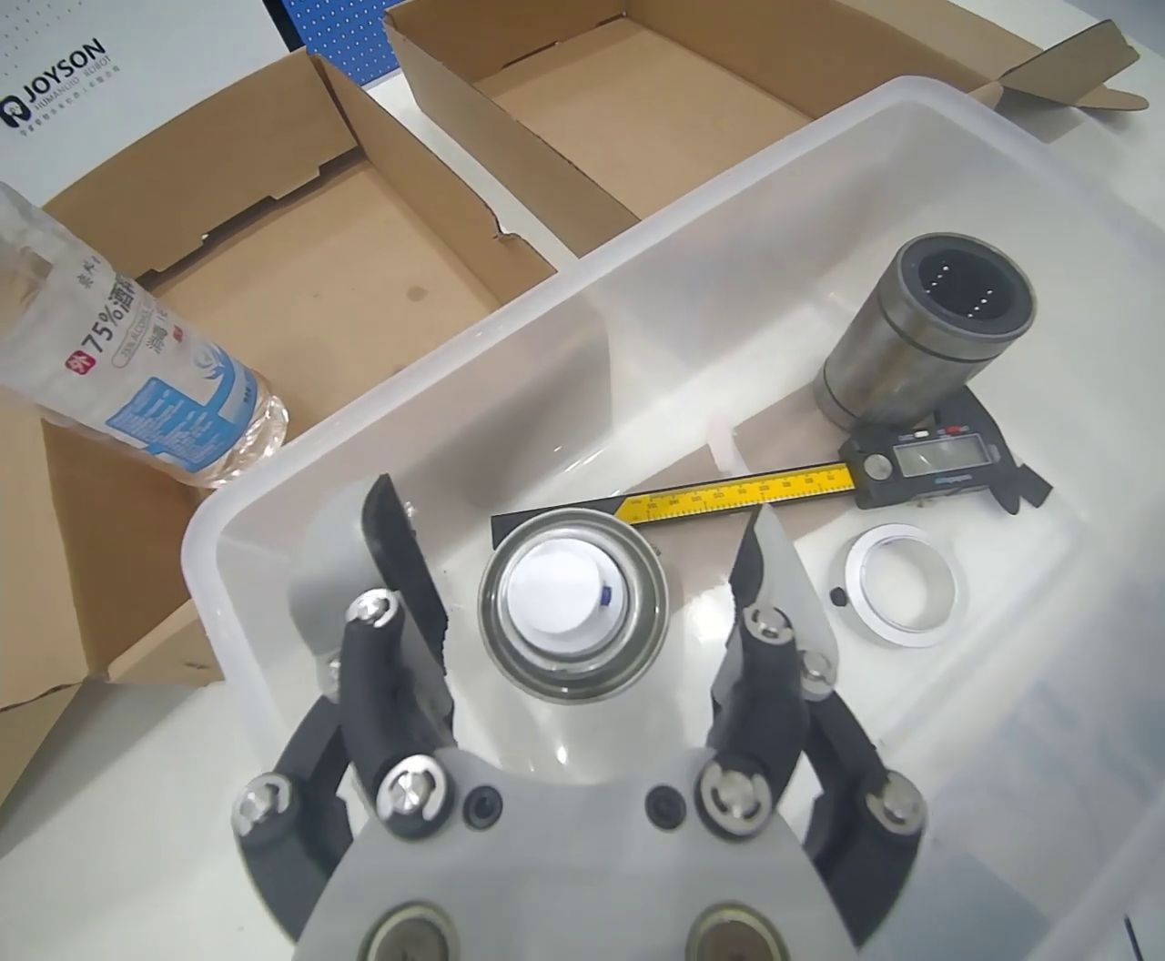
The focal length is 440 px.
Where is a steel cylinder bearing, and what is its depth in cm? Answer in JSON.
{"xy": [921, 343], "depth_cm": 14.8}
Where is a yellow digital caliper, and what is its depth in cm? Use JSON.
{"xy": [772, 487], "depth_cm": 19.0}
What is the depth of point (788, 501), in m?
0.190
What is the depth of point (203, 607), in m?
0.102
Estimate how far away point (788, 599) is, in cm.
9.7
